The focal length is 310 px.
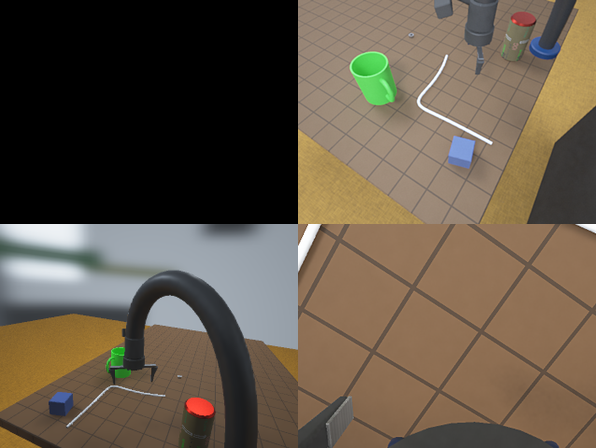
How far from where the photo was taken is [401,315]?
222 mm

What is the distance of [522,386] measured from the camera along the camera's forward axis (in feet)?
0.761

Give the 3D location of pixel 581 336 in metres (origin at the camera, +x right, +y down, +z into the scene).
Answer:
(0.098, 0.000, 0.216)

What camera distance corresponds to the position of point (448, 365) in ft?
0.759

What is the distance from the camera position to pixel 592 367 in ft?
0.730

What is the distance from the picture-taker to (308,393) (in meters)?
0.248

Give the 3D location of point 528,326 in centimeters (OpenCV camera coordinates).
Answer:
(5.9, -0.7, 21.7)

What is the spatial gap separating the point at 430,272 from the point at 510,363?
88 millimetres

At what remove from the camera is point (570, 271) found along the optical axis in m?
0.202

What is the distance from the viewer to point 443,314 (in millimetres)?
219

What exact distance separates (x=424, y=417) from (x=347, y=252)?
134 millimetres

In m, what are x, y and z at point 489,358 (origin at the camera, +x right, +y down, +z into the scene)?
(0.032, 0.017, 0.227)

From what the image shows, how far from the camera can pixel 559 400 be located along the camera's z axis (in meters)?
0.233

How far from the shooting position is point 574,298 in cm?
20.8
